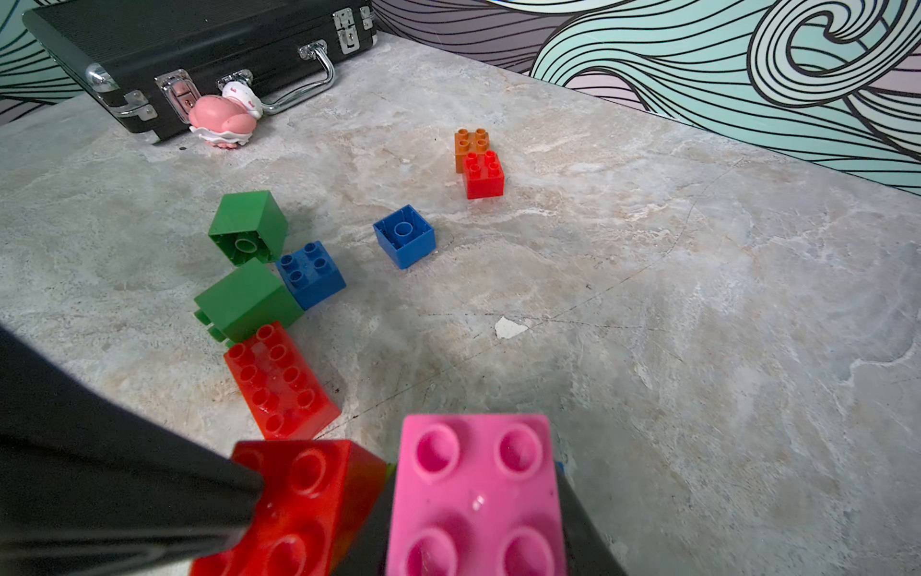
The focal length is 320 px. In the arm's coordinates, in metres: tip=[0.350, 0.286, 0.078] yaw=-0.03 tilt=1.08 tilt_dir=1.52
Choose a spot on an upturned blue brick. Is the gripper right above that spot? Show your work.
Upturned blue brick: pixel (403, 237)
Going straight down, the gripper lands at: (471, 469)
Offset right in the picture ≈ -0.046 m
Offset up in the picture ≈ 0.145 m
Picture right, in the arm's axes = (cos(yaw), sin(yaw)) = (cos(-0.03), sin(-0.03)) = (1.000, -0.030)
Picture up, in the arm's axes = (-sin(yaw), cos(yaw)) = (0.030, 1.000)
Move = offset right · picture right + offset up · picture up = -0.046 · (1.000, -0.030) + 0.145 · (0.030, 1.000) = (-0.042, 0.146) m
Goal = tip + move = (0.350, 0.286) + (-0.042, 0.146) = (0.308, 0.432) m
Distance to move = √((-0.042)² + 0.146²) = 0.152 m
Lined up (within 0.02 m)? 0.152 ≥ 0.02, so no
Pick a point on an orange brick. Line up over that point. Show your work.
Orange brick: pixel (471, 142)
Going straight down, the gripper lands at: (471, 469)
Offset right in the picture ≈ 0.001 m
Offset up in the picture ≈ 0.263 m
Picture right, in the arm's axes = (cos(yaw), sin(yaw)) = (cos(-0.03), sin(-0.03)) = (1.000, -0.030)
Picture up, in the arm's axes = (-sin(yaw), cos(yaw)) = (0.030, 1.000)
Move = offset right · picture right + offset up · picture up = 0.001 · (1.000, -0.030) + 0.263 · (0.030, 1.000) = (0.009, 0.263) m
Goal = tip + move = (0.350, 0.286) + (0.009, 0.263) = (0.359, 0.549) m
Distance to move = √(0.009² + 0.263²) = 0.263 m
Lined up before moving (within 0.02 m)? 0.263 ≥ 0.02, so no
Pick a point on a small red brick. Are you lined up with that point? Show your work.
Small red brick: pixel (481, 174)
Going straight down, the gripper lands at: (471, 469)
Offset right in the picture ≈ 0.011 m
Offset up in the picture ≈ 0.214 m
Picture right, in the arm's axes = (cos(yaw), sin(yaw)) = (cos(-0.03), sin(-0.03)) = (1.000, -0.030)
Picture up, in the arm's axes = (-sin(yaw), cos(yaw)) = (0.030, 1.000)
Move = offset right · picture right + offset up · picture up = 0.011 · (1.000, -0.030) + 0.214 · (0.030, 1.000) = (0.017, 0.214) m
Goal = tip + move = (0.350, 0.286) + (0.017, 0.214) = (0.367, 0.500) m
Distance to move = √(0.017² + 0.214²) = 0.215 m
Lined up (within 0.02 m)? 0.215 ≥ 0.02, so no
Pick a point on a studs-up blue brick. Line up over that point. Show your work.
Studs-up blue brick: pixel (310, 275)
Going straight down, the gripper lands at: (471, 469)
Offset right in the picture ≈ -0.103 m
Offset up in the picture ≈ 0.113 m
Picture right, in the arm's axes = (cos(yaw), sin(yaw)) = (cos(-0.03), sin(-0.03)) = (1.000, -0.030)
Picture up, in the arm's axes = (-sin(yaw), cos(yaw)) = (0.030, 1.000)
Move = offset right · picture right + offset up · picture up = -0.103 · (1.000, -0.030) + 0.113 · (0.030, 1.000) = (-0.100, 0.116) m
Goal = tip + move = (0.350, 0.286) + (-0.100, 0.116) = (0.250, 0.402) m
Distance to move = √((-0.100)² + 0.116²) = 0.153 m
Lined up before moving (within 0.02 m)? 0.153 ≥ 0.02, so no
